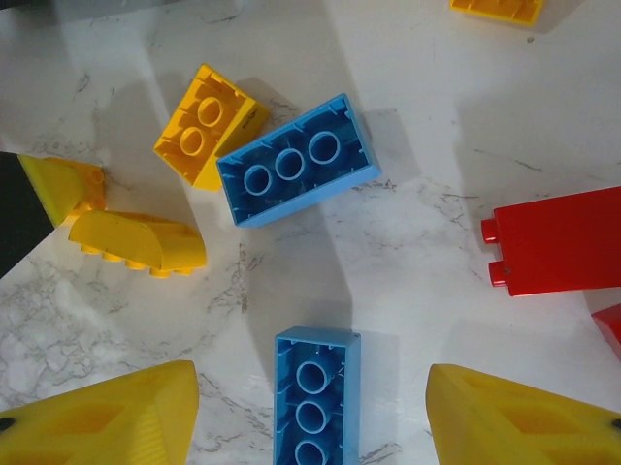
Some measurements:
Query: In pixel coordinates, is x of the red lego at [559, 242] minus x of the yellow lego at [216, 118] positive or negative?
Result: positive
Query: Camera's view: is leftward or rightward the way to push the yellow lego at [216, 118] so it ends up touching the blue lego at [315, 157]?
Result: rightward
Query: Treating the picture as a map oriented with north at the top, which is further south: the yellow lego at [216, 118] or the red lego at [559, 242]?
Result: the red lego
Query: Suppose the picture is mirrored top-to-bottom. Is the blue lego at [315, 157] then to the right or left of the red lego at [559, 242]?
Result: left
